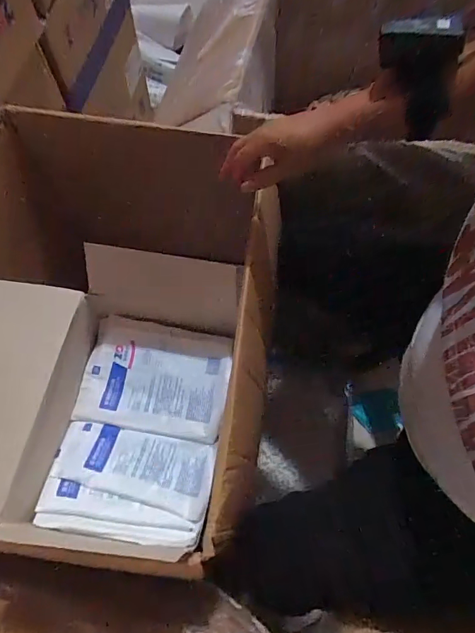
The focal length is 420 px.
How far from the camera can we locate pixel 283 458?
92.7cm

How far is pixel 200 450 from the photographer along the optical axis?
1.748 ft

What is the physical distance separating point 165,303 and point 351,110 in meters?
0.327

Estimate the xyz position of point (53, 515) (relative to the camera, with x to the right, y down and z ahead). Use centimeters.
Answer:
(-20.2, 21.9, 46.8)

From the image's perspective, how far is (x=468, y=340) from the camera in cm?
31.0

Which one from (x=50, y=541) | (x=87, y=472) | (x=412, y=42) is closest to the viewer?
(x=412, y=42)

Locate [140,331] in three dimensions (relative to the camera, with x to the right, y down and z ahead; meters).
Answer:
(-0.134, 0.021, 0.582)

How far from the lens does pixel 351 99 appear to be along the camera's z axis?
41.9cm

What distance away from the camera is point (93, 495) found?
1.598 ft

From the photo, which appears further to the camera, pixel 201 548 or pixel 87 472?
pixel 87 472

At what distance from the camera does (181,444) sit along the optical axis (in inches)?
21.03

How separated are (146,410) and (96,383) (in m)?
0.076

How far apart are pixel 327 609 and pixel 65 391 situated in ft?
1.397

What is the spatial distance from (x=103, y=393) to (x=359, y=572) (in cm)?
40.1

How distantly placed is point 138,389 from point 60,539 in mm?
183

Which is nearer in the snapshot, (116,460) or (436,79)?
(436,79)

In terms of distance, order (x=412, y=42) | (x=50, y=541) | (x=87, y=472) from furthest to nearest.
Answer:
(x=87, y=472) → (x=50, y=541) → (x=412, y=42)

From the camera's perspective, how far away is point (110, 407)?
0.545m

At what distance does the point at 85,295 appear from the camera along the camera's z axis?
53.0 cm

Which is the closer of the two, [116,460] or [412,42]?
[412,42]

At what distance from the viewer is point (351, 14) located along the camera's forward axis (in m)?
0.866

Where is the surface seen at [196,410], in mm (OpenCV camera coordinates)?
(-53, 122, 547)

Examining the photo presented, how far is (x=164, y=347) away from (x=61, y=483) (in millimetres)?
202
